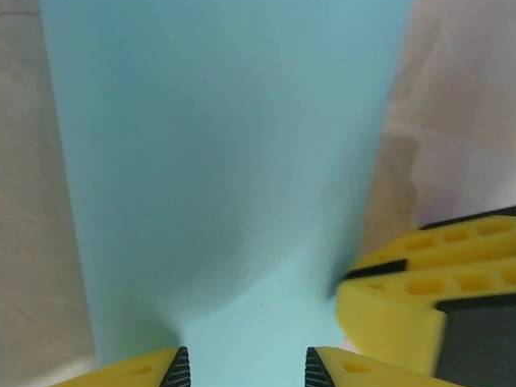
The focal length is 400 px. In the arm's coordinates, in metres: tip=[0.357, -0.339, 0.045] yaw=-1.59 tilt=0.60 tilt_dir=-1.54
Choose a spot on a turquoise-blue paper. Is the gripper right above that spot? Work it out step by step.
Turquoise-blue paper: pixel (221, 94)
Going straight down, the gripper lands at: (205, 321)
Error right in the picture ~ 0.006 m
Error up in the picture ~ 0.059 m
Picture right, in the arm's axes = (cos(yaw), sin(yaw)) = (cos(-1.59), sin(-1.59)) = (-0.019, -1.000)
Picture up, in the arm's axes = (-sin(yaw), cos(yaw)) = (1.000, -0.019)
Move = error right * picture right + error up * picture up = 0.006 * (-0.019, -1.000) + 0.059 * (1.000, -0.019) = (0.059, -0.007) m
Target = tip + move = (0.357, -0.339) + (0.059, -0.007) = (0.416, -0.346) m
Distance to move = sqrt(0.059**2 + (-0.007)**2) = 0.059 m
Lined up (within 0.02 m)? 0.059 >= 0.02, so no
